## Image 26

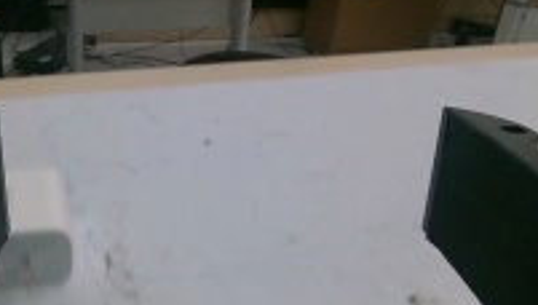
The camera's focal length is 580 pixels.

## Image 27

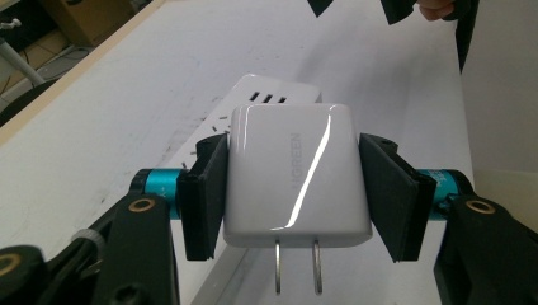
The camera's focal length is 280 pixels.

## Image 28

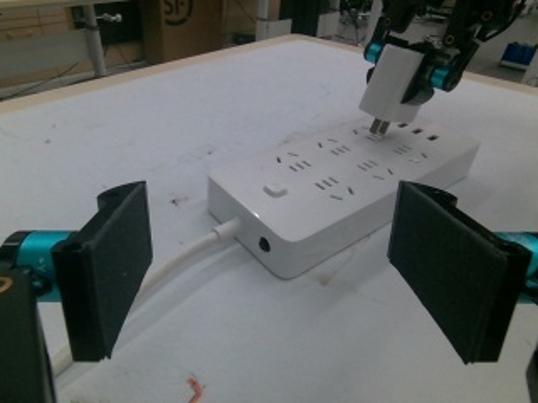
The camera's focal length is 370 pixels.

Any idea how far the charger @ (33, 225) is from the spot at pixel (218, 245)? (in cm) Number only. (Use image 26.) 8.5
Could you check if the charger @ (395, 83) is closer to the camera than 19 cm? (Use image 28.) no
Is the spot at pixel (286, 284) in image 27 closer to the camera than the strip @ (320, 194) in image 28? yes
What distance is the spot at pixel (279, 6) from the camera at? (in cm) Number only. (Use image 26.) 284.7
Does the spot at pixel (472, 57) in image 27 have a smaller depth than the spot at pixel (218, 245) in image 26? no
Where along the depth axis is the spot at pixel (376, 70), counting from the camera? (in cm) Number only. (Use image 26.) 52.0
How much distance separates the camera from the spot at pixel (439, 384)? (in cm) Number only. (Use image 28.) 17.0
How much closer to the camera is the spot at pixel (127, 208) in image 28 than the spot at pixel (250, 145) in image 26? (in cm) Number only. 27.4
